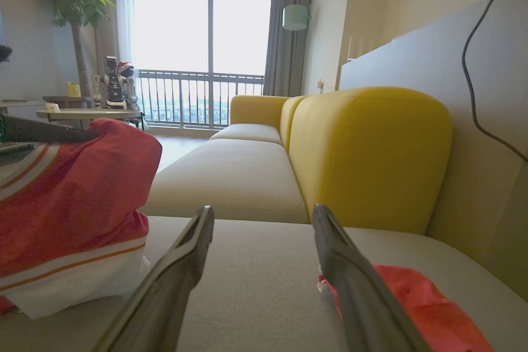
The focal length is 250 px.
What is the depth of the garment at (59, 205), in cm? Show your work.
Actual size ≈ 18.0 cm
Opposite edges: (48, 314), (66, 145)
Size in pixels = √((66 − 48)² + (314 − 145)²) = 170 px
Depth = focal length × actual size / size in pixels = 250 × 18.0 / 170 = 26.5 cm
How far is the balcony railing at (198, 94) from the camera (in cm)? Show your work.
Actual size ≈ 86.2 cm
Opposite edges: (197, 127), (200, 72)
Size in pixels = √((200 − 197)² + (127 − 72)²) = 55 px
Depth = focal length × actual size / size in pixels = 250 × 86.2 / 55 = 391.8 cm
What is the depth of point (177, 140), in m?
3.675
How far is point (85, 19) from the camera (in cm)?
288.0
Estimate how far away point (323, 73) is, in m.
2.252
